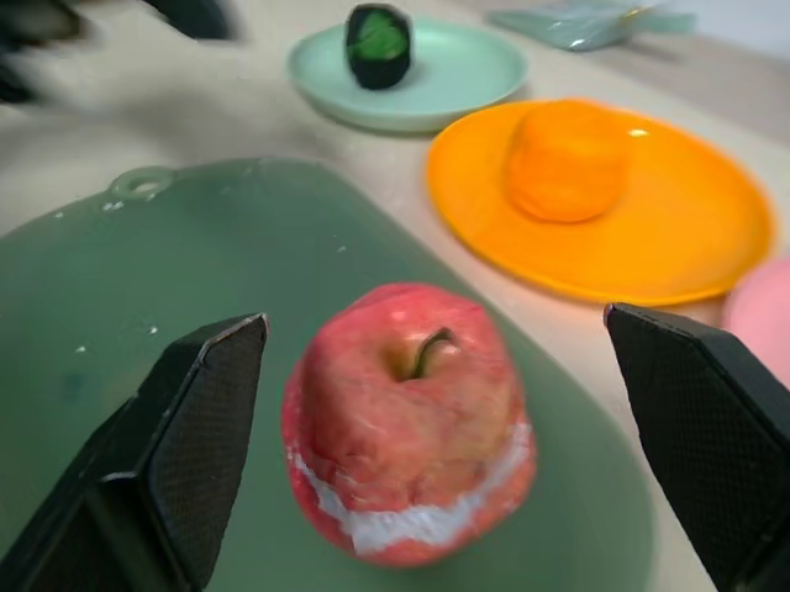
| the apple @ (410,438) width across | 0.07 m |
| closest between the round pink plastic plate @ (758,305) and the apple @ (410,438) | the apple |
